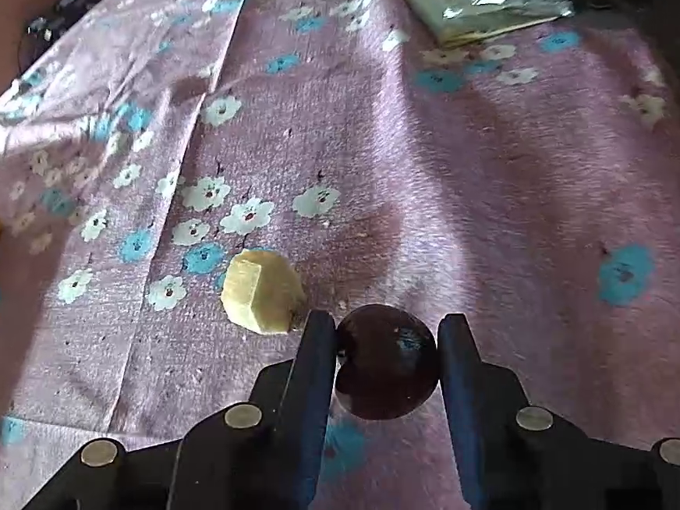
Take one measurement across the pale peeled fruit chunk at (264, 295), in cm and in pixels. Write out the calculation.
Physical size ≈ 3.0 cm
Edge pixels: (252, 331), (279, 254)
Size in the image = √((279 − 252)² + (331 − 254)²) = 82 px
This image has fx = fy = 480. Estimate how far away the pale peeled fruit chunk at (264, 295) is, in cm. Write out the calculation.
Distance from the camera = focal length × physical size / size in the image = 480 × 3.0 / 82 = 17.6 cm
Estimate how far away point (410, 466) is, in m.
0.13
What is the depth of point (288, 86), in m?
0.28
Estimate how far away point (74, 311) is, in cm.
20.3
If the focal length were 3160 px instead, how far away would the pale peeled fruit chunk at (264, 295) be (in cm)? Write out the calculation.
Distance from the camera = focal length × physical size / size in the image = 3160 × 3.0 / 82 = 115.6 cm
